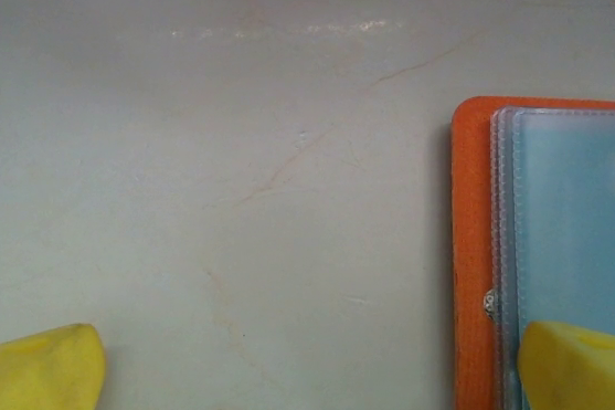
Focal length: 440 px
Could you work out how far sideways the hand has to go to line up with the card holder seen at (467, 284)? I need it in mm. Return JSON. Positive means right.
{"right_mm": 38}
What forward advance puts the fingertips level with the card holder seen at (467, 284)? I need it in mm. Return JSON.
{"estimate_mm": 15}
